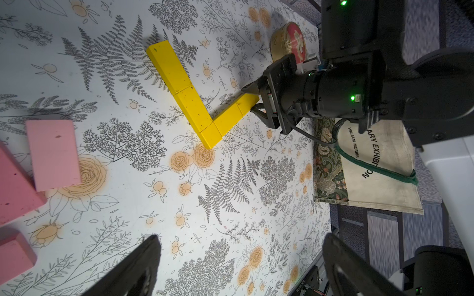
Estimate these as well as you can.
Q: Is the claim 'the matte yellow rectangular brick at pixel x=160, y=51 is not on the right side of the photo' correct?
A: yes
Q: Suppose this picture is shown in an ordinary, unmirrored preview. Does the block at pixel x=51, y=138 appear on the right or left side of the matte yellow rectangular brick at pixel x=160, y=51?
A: left
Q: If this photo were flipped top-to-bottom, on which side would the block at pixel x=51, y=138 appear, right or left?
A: left
